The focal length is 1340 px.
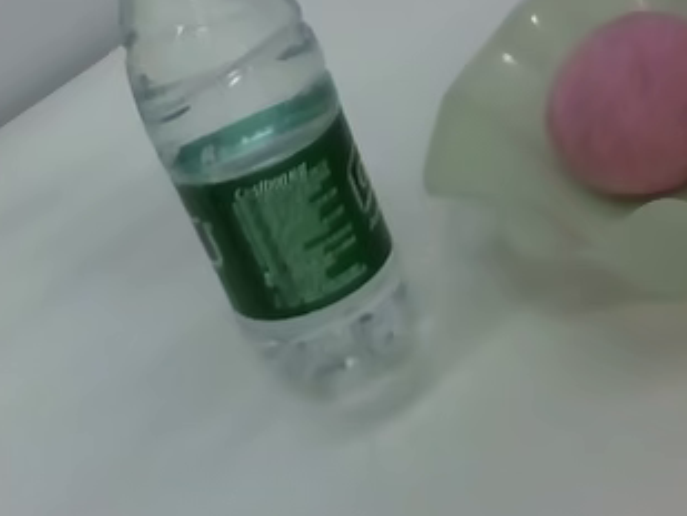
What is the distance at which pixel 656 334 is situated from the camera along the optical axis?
17.41 inches

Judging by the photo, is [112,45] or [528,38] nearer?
[528,38]

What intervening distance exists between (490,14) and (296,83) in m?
0.286

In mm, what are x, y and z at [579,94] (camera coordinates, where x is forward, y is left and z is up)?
(483, -83, 58)

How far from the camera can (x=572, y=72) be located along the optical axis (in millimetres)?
491

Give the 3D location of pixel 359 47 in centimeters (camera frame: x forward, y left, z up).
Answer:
(72.1, -0.8, 11.2)

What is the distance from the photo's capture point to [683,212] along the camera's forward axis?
0.383 metres

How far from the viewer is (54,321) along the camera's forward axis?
0.620 m

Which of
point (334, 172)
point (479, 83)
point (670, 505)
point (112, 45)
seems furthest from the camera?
point (112, 45)

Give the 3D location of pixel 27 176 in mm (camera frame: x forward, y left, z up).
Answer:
(774, 183, 47)

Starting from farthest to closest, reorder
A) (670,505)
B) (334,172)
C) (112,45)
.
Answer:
1. (112,45)
2. (334,172)
3. (670,505)

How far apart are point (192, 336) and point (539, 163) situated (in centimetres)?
16.1

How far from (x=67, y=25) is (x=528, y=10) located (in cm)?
42.6

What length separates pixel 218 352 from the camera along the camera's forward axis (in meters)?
0.539

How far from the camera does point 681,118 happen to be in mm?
470

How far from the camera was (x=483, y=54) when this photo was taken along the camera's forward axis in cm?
52.7

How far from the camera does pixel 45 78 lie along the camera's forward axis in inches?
34.61

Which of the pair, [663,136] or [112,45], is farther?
[112,45]

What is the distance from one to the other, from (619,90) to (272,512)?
0.615 ft

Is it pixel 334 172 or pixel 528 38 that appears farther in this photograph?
pixel 528 38

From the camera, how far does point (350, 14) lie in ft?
2.494

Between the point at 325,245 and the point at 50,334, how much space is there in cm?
21.6

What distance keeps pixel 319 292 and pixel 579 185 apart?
0.114 meters
